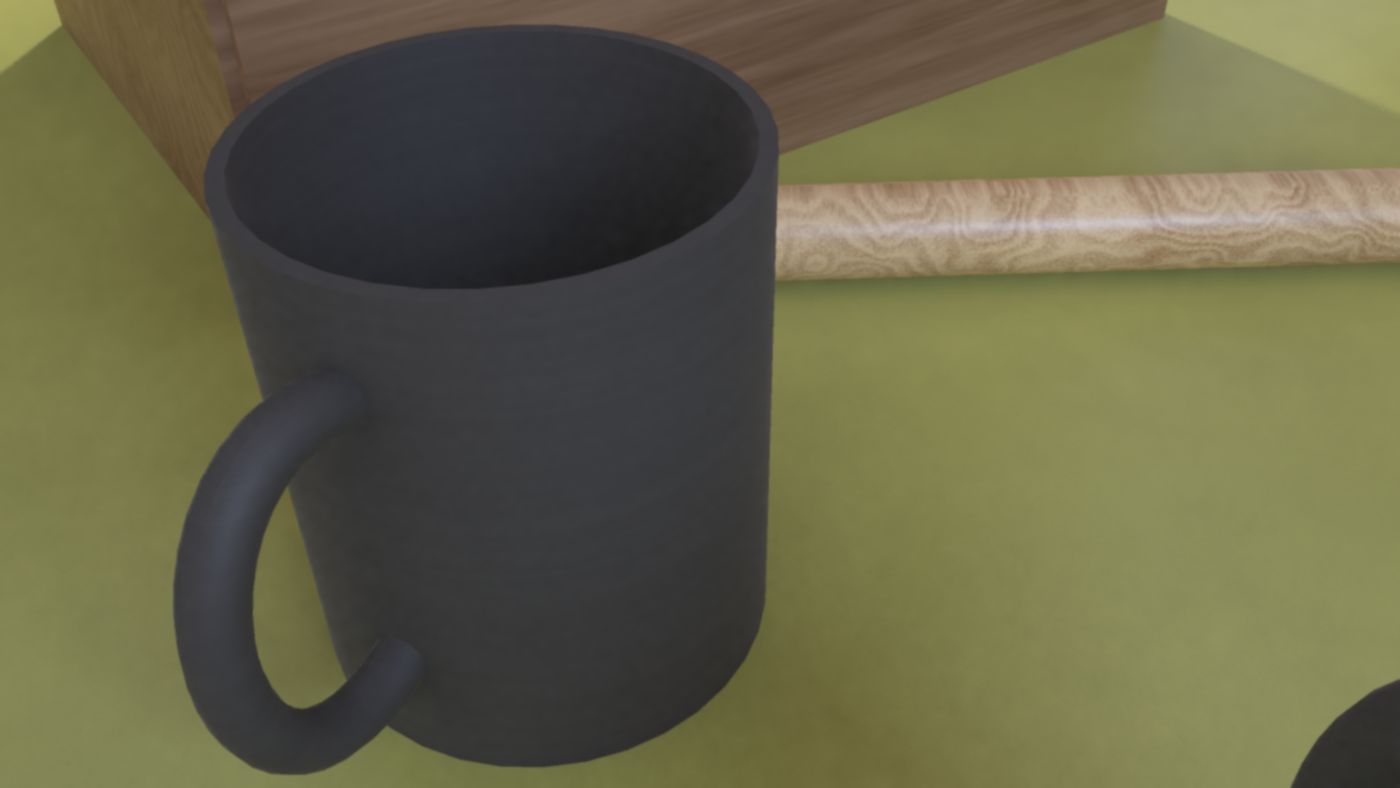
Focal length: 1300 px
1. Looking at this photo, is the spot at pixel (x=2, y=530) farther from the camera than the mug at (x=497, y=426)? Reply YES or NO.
YES
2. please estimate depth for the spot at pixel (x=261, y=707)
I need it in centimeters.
It's 17.9cm away.
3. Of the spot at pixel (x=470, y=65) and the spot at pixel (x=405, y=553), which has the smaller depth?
That's the spot at pixel (x=405, y=553).
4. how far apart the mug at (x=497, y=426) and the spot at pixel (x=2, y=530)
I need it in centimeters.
They're about 15.7cm apart.
